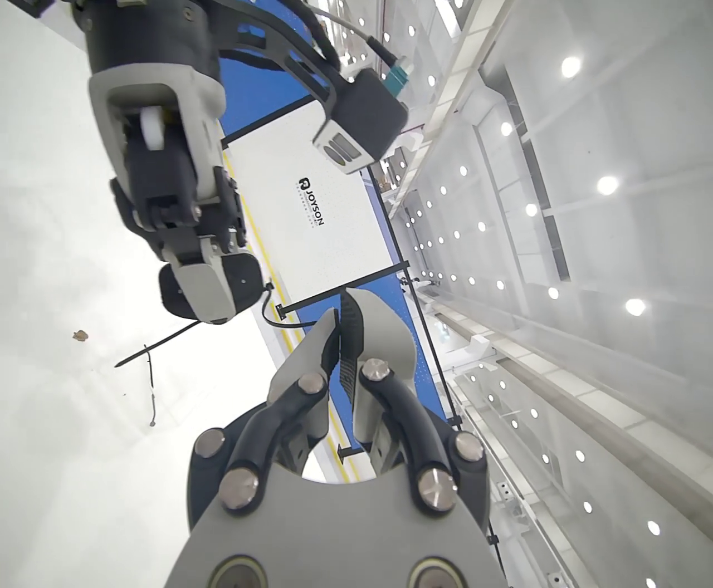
Is the point at column 206, row 407 nearer to the camera than the white board seen at column 346, row 250, or the other way round?
Answer:
The point at column 206, row 407
How much distance separates the camera from the point at column 363, row 234?
Answer:
1.98m
Work out how far the point at column 590, row 68 is from the camera's viewpoint.
Answer:
2.51m
